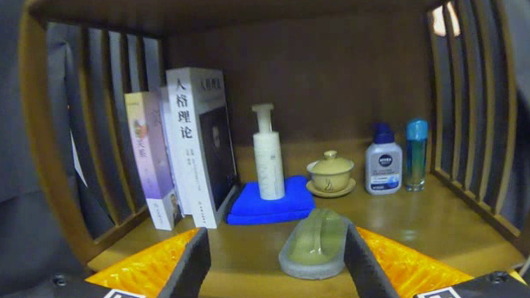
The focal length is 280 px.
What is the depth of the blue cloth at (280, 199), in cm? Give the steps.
Physical span ≈ 12.6 cm
Opposite edges: (232, 206), (312, 195)
Apparent span = sqrt((312 - 232)^2 + (206 - 195)^2) = 81 px
Depth = focal length * physical span / apparent span = 280 * 12.6 / 81 = 43.6 cm
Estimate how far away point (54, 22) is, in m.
0.266
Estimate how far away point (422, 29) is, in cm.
49.2
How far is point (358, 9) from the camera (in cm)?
46.9
